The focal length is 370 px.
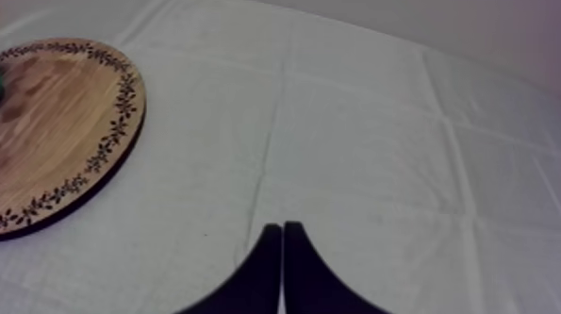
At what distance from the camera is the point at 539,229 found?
35.9cm

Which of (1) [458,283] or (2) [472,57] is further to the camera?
(2) [472,57]

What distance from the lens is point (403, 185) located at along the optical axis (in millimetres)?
368

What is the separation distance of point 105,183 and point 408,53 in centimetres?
49.6

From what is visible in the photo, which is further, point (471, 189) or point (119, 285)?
point (471, 189)

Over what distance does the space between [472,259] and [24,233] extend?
16.14 inches

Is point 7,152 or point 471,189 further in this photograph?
point 471,189

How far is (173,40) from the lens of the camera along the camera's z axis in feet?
1.546

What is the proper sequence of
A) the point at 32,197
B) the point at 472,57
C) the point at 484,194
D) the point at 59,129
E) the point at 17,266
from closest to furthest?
the point at 17,266, the point at 32,197, the point at 59,129, the point at 484,194, the point at 472,57

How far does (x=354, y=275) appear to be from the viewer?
28.9 centimetres

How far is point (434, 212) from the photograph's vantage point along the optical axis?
0.350 metres

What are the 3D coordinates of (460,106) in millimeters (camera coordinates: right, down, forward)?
(268, -76, 497)

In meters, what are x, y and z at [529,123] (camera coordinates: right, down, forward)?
(0.417, -0.054, 0.511)

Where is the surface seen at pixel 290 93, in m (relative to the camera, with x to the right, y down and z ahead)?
(0.012, -0.075, 0.433)

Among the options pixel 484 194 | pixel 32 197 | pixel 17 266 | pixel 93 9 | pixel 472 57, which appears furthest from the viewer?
pixel 472 57

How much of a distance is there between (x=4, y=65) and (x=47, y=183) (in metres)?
0.234

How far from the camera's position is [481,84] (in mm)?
555

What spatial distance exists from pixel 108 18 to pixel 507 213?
2.004 feet

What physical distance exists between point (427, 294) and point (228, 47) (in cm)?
38.7

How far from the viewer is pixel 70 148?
0.311 m

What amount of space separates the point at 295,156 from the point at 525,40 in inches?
21.10

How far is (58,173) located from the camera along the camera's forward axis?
289 millimetres

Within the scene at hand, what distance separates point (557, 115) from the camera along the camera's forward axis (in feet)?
1.833
